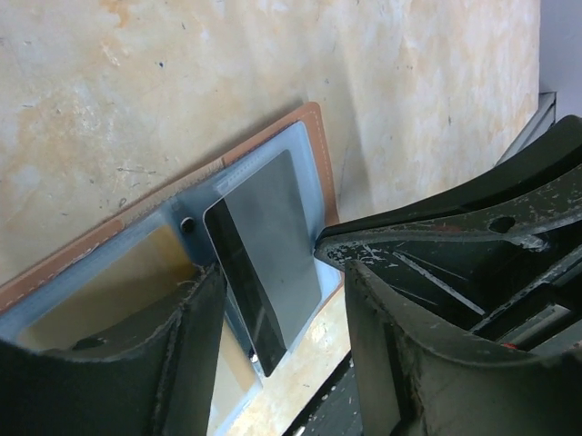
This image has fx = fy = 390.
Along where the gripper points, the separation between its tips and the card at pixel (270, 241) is 0.019 meters.
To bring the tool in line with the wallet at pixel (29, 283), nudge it left.
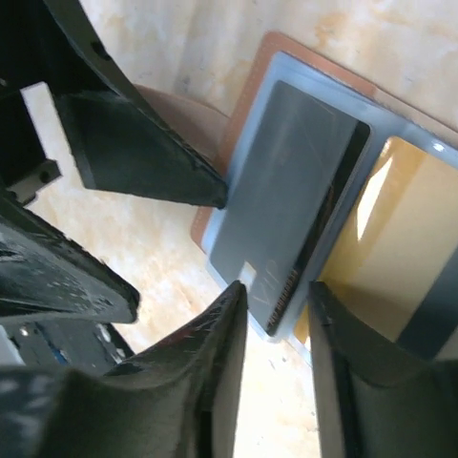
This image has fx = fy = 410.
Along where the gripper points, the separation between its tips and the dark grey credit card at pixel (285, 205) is 0.028 meters.
